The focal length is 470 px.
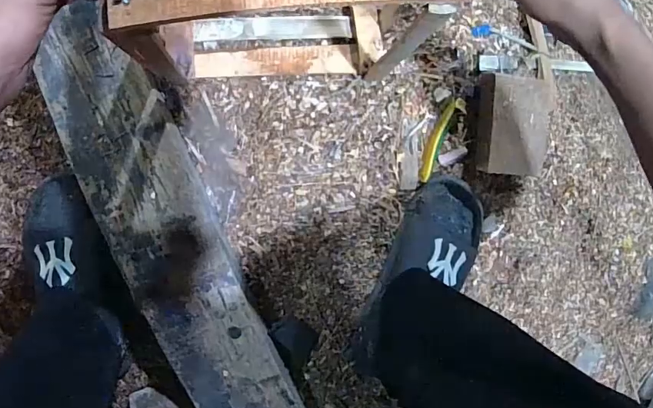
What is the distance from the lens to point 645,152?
265 millimetres

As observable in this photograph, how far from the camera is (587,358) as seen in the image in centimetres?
72.0

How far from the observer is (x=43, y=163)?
1.604 feet

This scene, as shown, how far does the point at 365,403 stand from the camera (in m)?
0.617

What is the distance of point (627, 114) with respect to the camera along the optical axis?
26.6 centimetres

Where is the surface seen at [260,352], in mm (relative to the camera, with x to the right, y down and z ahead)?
(-71, 170, 518)

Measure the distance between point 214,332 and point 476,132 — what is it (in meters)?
0.386

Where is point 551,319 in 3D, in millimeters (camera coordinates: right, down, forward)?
(358, 184, 669)

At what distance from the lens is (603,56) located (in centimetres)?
25.2

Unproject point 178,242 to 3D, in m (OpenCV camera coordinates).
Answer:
(-0.152, 0.041, 0.474)

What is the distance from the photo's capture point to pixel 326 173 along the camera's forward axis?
0.557m

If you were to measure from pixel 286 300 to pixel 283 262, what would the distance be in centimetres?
5.0

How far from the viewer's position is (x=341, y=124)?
1.775 feet

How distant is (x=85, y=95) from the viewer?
42.3 cm
